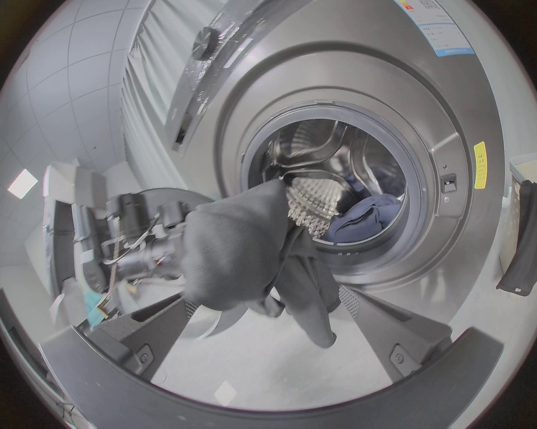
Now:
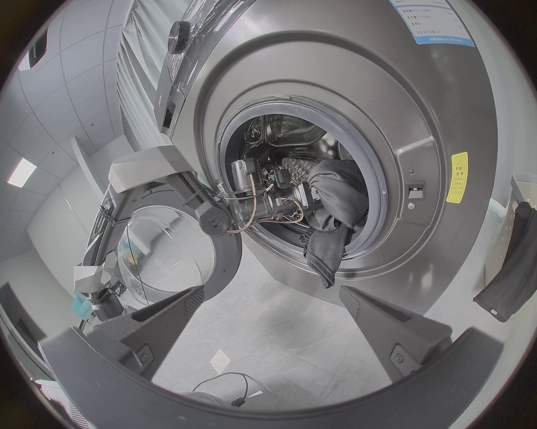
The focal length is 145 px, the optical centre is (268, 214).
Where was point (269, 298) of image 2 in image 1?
[288, 327]
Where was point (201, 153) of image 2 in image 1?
[218, 169]
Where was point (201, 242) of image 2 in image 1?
hidden
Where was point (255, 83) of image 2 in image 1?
[291, 90]
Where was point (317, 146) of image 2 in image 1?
[328, 164]
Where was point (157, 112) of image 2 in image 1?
[169, 128]
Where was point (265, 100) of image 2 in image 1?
[304, 105]
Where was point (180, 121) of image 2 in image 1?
[197, 134]
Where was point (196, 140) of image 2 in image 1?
[214, 154]
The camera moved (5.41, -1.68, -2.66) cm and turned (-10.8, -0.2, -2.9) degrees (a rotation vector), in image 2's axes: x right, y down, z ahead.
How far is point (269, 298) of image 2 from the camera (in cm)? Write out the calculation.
Match in image 1: (288, 327)
Lens distortion: too large to triangulate
Depth by eye ~ 55.9 cm
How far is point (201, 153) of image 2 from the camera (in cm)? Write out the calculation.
Match in image 1: (218, 169)
Lens distortion: too large to triangulate
Depth by eye ~ 30.8 cm
